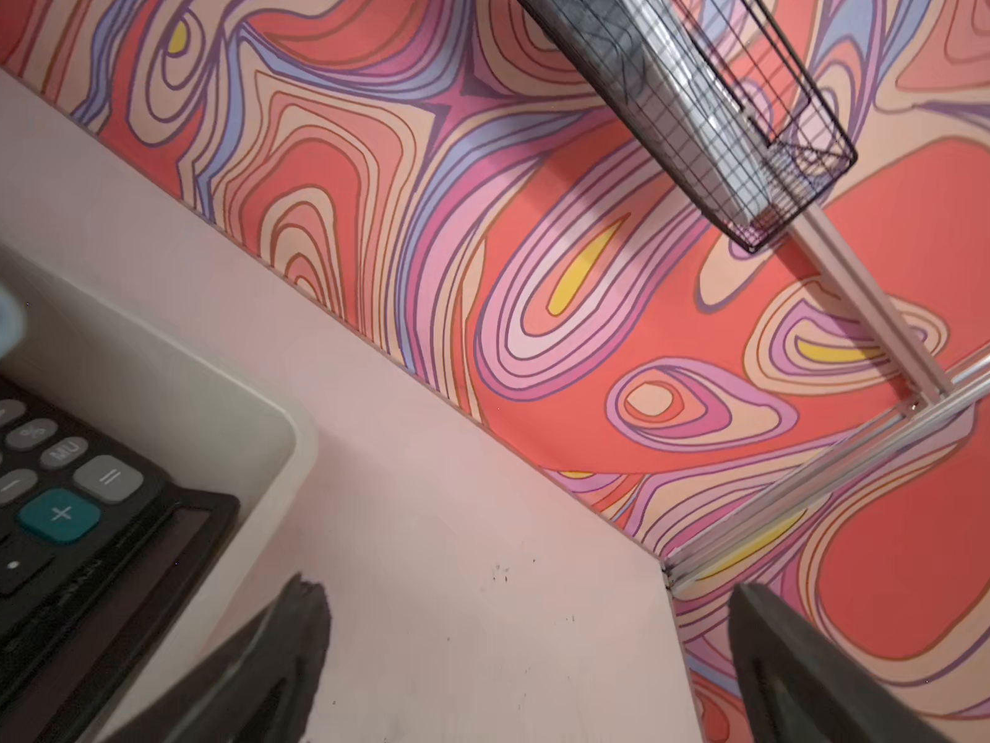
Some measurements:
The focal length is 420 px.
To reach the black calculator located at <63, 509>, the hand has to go left.
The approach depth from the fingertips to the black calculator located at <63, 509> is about 8 cm.
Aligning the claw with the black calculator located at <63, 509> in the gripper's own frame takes 21 cm left and 5 cm down.
